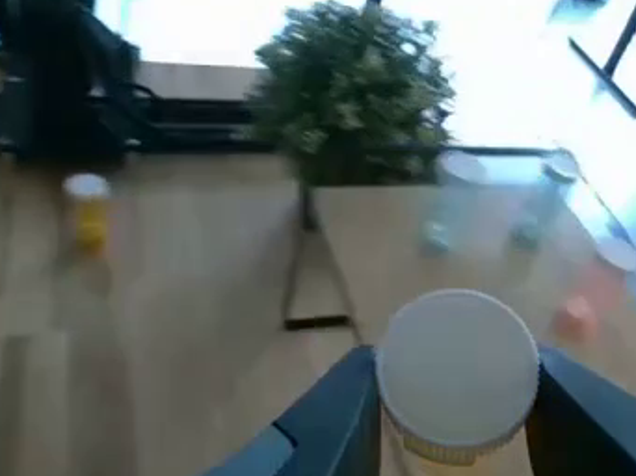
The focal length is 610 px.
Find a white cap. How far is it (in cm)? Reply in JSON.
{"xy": [458, 369], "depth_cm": 9.3}
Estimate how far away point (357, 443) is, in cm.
7.4
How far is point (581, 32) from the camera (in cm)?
346.0
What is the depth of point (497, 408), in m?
0.091
